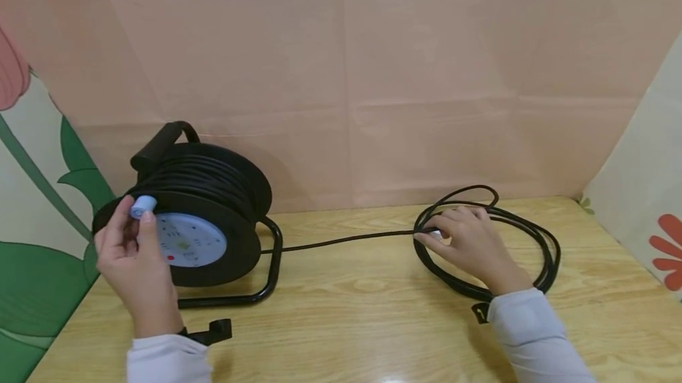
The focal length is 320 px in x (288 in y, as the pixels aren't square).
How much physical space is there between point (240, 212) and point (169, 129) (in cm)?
16.2

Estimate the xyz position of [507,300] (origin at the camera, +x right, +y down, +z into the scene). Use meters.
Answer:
(0.203, 0.147, 0.400)

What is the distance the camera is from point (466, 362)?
0.466 m

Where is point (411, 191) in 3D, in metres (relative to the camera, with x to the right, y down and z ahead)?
(0.166, 0.000, 0.751)

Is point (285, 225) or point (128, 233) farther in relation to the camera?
point (285, 225)

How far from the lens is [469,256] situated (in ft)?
1.425

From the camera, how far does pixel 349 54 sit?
49.1 centimetres

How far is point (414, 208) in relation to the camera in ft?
2.355

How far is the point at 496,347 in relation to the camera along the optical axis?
478 mm

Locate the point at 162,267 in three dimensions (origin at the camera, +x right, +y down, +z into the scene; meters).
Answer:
(-0.204, 0.095, 0.369)

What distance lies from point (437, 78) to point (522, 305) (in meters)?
0.390

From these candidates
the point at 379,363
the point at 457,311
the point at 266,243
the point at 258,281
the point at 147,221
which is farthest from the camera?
the point at 266,243

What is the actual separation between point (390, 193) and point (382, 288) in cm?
25.5

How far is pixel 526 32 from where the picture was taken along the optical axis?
18.56 inches

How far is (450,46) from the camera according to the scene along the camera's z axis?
0.488 metres

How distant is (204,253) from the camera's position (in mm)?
492

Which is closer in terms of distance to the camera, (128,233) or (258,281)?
(128,233)

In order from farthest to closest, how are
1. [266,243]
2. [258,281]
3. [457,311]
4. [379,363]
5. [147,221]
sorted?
1. [266,243]
2. [258,281]
3. [457,311]
4. [379,363]
5. [147,221]

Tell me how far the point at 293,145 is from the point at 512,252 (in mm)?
485

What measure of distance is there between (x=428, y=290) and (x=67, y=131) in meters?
0.704

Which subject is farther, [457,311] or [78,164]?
[78,164]

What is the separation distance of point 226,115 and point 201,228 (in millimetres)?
233

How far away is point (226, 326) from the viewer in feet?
1.373
